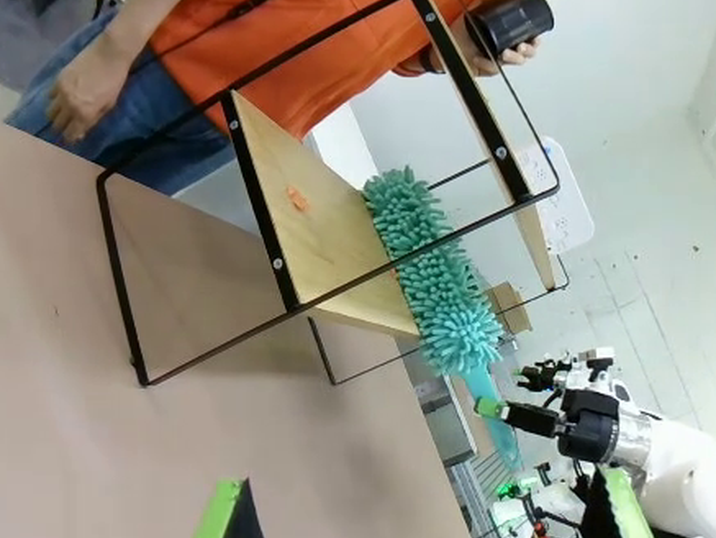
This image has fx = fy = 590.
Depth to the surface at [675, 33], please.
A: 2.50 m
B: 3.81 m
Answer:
A: 2.50 m
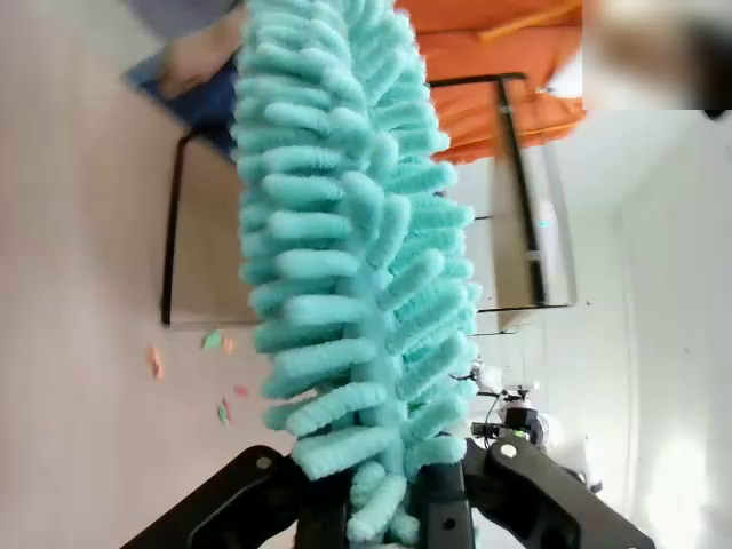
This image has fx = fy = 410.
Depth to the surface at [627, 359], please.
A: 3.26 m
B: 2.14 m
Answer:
A: 3.26 m
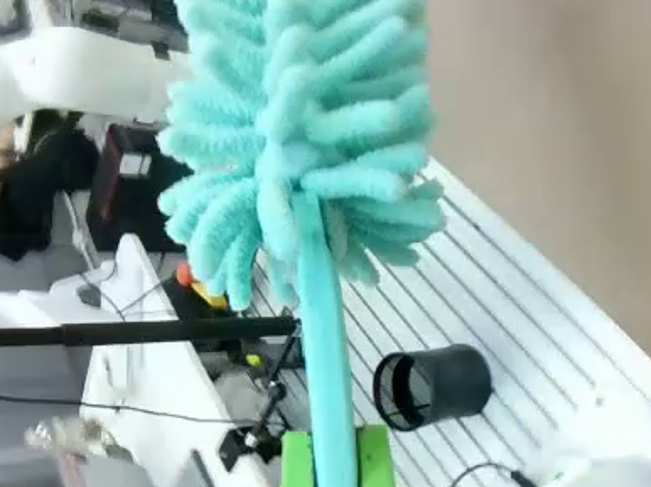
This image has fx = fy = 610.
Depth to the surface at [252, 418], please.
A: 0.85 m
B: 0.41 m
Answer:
A: 0.85 m
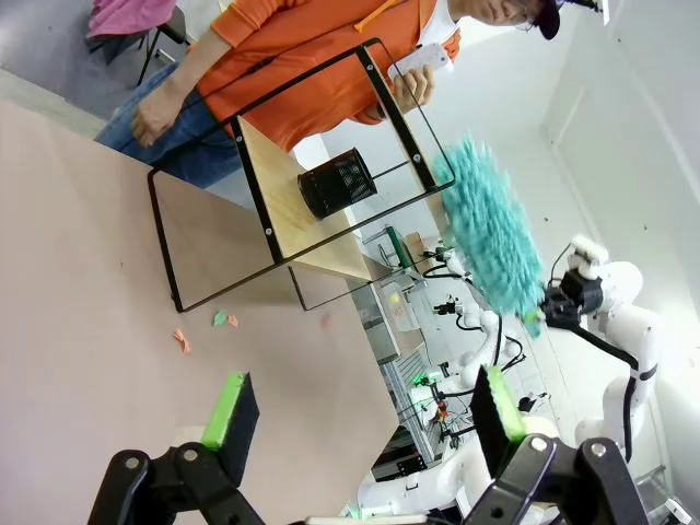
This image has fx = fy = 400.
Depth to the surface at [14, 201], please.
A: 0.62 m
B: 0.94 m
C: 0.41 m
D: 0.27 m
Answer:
D: 0.27 m
